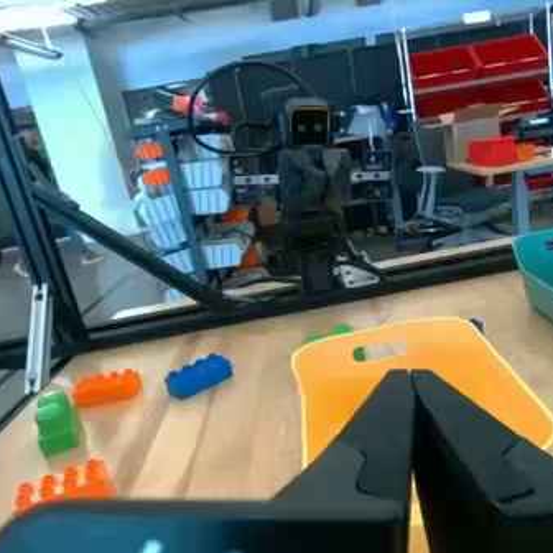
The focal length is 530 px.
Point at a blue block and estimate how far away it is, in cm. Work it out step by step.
Position in the image: (209, 371)
Endpoints: (169, 389), (229, 362)
Apparent size = √((229 - 169)² + (389 - 362)²) = 66 px
Actual size ≈ 6.6 cm
Distance = focal length · actual size / apparent size = 530 · 6.6 / 66 = 53.0 cm
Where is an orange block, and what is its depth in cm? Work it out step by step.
Position in the image: (84, 484)
Endpoints: (17, 493), (108, 477)
Apparent size = √((108 - 17)² + (493 - 477)²) = 92 px
Actual size ≈ 6.4 cm
Distance = focal length · actual size / apparent size = 530 · 6.4 / 92 = 36.9 cm
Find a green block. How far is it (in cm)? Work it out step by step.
Position in the image: (55, 413)
Endpoints: (55, 392), (60, 451)
Apparent size = √((60 - 55)² + (451 - 392)²) = 59 px
Actual size ≈ 5.6 cm
Distance = focal length · actual size / apparent size = 530 · 5.6 / 59 = 50.3 cm
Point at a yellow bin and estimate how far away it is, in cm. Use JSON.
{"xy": [450, 351], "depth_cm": 41.1}
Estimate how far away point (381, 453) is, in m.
0.068
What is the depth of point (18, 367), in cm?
72.1
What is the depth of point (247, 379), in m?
0.556
